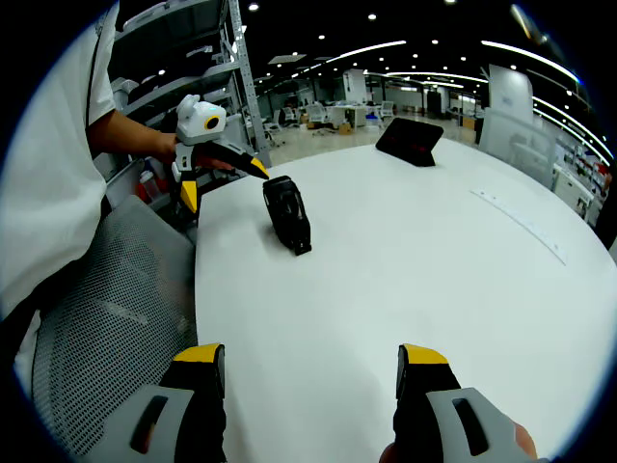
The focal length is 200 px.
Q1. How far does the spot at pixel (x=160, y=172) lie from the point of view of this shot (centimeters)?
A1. 92.9

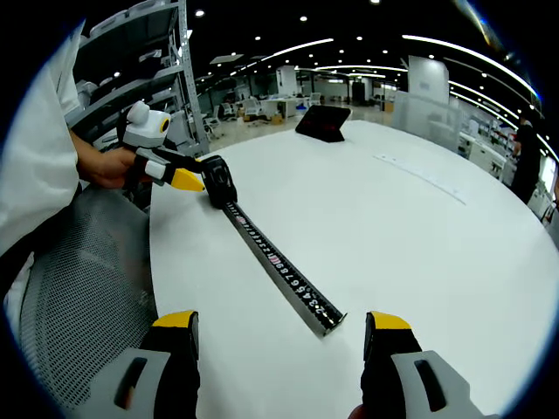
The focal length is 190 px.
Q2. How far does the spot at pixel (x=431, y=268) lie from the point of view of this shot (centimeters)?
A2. 18.0

